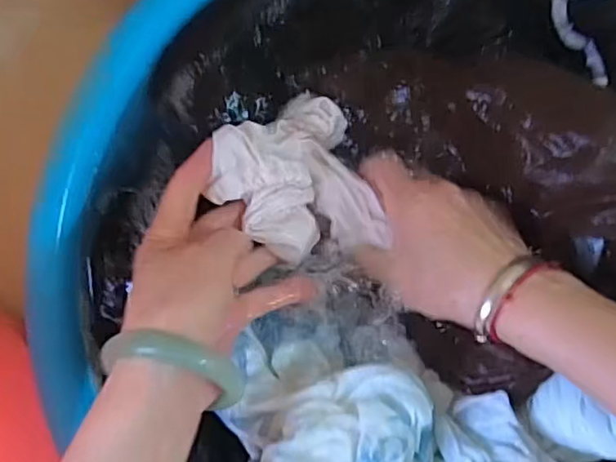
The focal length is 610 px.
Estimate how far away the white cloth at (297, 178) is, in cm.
38.0
